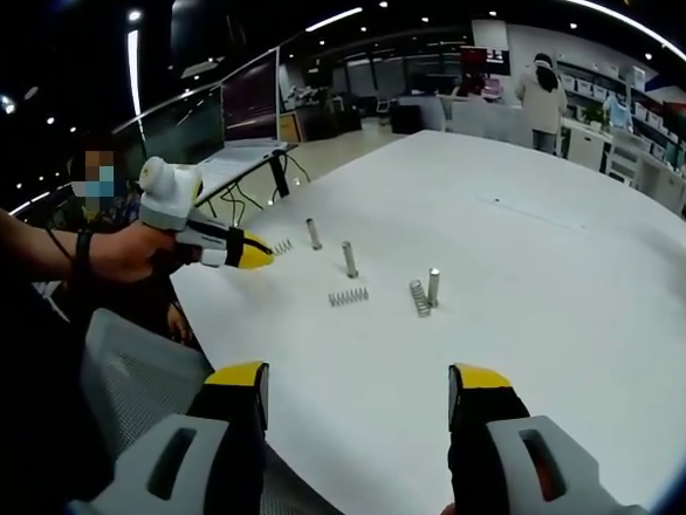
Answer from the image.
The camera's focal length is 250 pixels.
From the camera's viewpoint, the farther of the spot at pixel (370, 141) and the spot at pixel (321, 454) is the spot at pixel (370, 141).
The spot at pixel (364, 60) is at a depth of 4.1 metres.
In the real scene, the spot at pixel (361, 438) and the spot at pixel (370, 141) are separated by 4.4 metres, point to point.
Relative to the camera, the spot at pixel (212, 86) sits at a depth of 4.2 metres.
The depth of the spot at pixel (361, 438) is 0.2 metres.
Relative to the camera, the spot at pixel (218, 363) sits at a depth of 0.3 metres.
